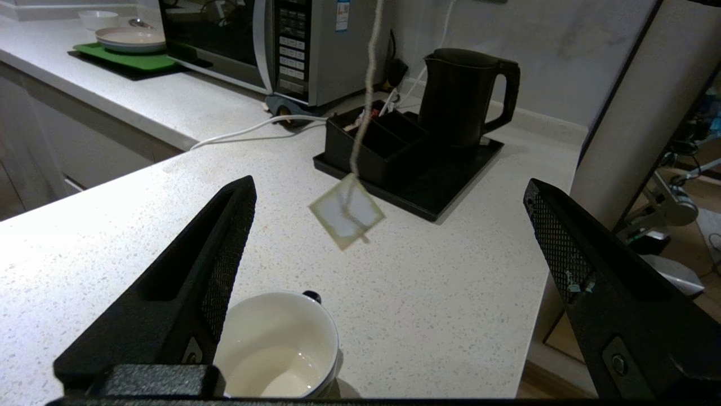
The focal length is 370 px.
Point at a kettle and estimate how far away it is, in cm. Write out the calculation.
Pixel: (464, 69)
Opposite edges: (464, 147), (473, 51)
Apparent size = √((473 - 464)² + (147 - 51)²) = 96 px
Physical size ≈ 17.0 cm
Distance from the camera = focal length × physical size / apparent size = 370 × 17.0 / 96 = 65.5 cm
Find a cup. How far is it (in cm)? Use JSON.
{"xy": [276, 353], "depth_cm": 25.4}
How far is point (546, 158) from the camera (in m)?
0.764
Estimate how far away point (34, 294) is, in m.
0.369
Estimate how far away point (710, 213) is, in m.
2.108
